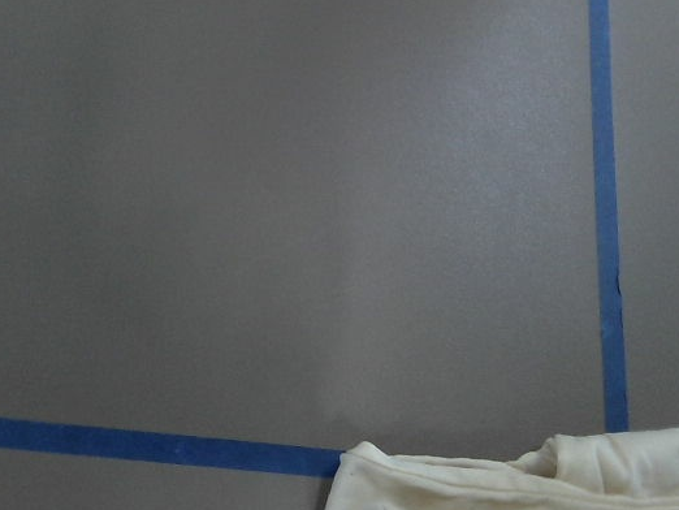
- Out of pixel (384, 94) and pixel (299, 358), which is closer in?
- Pixel (299, 358) is the nearer one.
- Tell me the distance between the camera and pixel (470, 423).
- Pixel (470, 423) sits about 22.9 cm away.
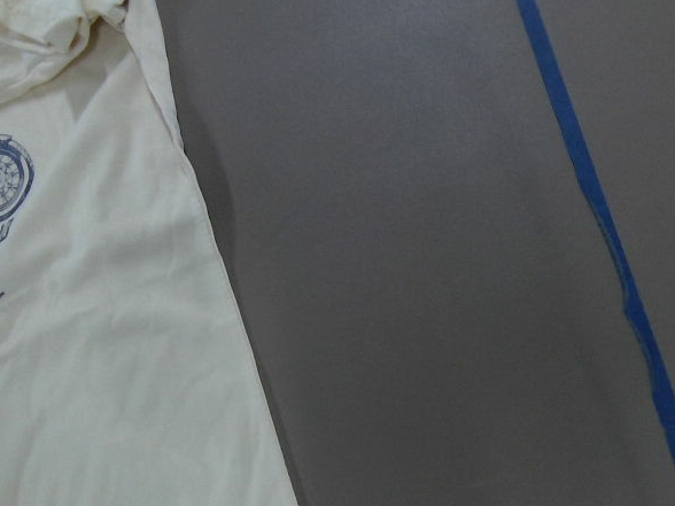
- Tell me the distance between the camera and pixel (556, 158).
- Pixel (556, 158) sits about 27.0 cm away.
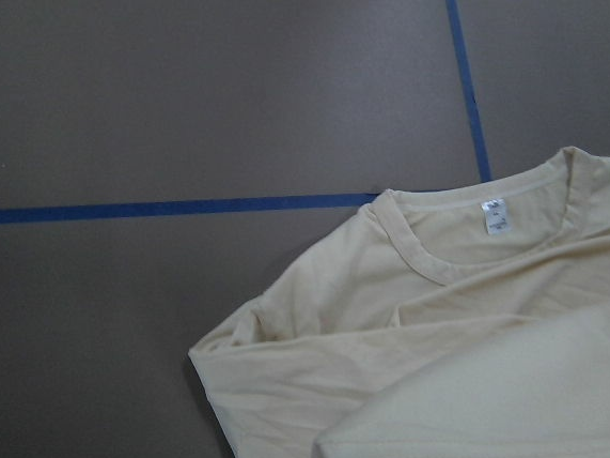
- Tell me the distance between the camera and pixel (98, 17).
- Pixel (98, 17) sits about 38.9 cm away.
